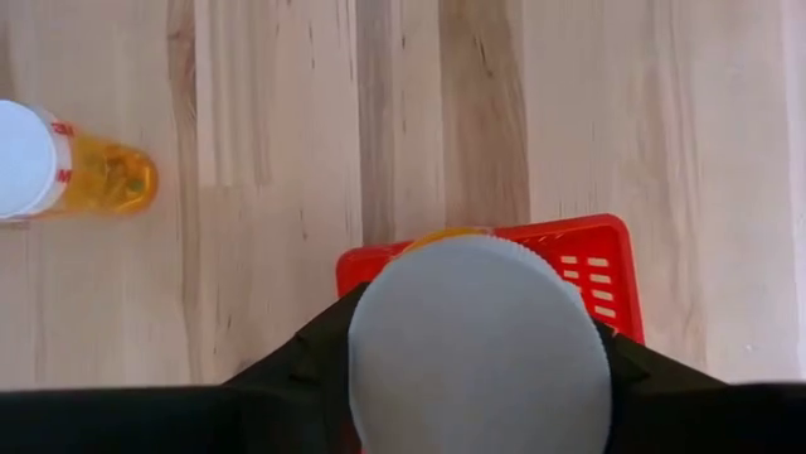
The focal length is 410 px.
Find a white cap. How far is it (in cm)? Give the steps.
Pixel: (34, 150)
Edge pixels: (35, 110), (35, 213)
Span in pixels = 213 − 110 = 103 px
Actual span ≈ 3.9 cm
Depth = focal length × actual span ÷ span in pixels = 410 × 3.9 ÷ 103 = 15.5 cm
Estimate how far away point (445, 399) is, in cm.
7.0
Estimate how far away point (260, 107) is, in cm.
21.8
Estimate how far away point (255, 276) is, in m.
0.217
